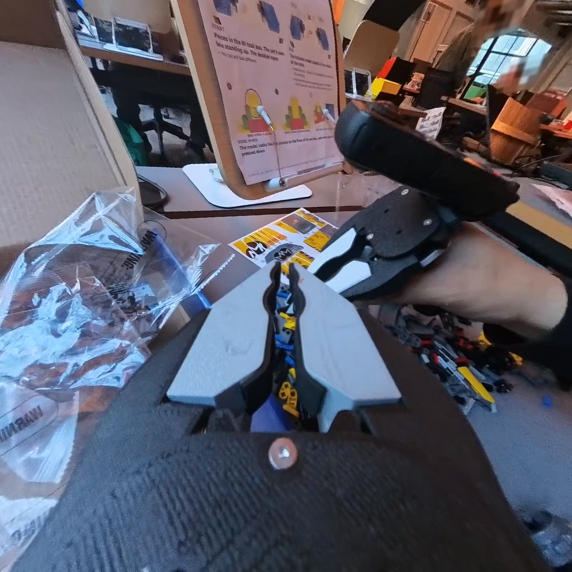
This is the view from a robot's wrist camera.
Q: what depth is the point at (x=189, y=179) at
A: about 0.443 m
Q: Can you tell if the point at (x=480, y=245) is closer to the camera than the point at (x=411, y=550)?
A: nope
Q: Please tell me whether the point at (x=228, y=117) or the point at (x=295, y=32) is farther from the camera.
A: the point at (x=295, y=32)
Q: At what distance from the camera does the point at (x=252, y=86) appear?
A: about 0.293 m
